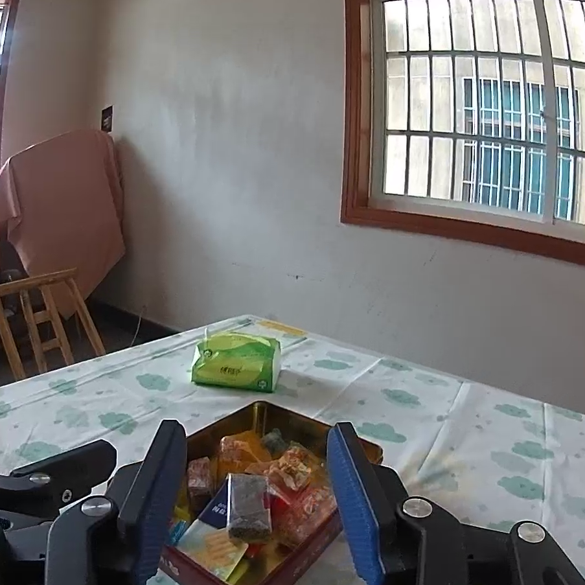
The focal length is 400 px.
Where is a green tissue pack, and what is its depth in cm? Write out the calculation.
Position in the image: (237, 364)
Endpoints: (194, 356), (279, 366)
Size in pixels = sqrt((279 - 194)^2 + (366 - 356)^2) = 86 px
Real size ≈ 14.0 cm
Distance = focal length * real size / size in pixels = 400 * 14.0 / 86 = 65.1 cm
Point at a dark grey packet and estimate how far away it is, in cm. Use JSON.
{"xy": [248, 504], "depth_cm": 31.6}
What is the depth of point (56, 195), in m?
2.030
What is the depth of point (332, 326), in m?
1.606
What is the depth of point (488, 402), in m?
0.592
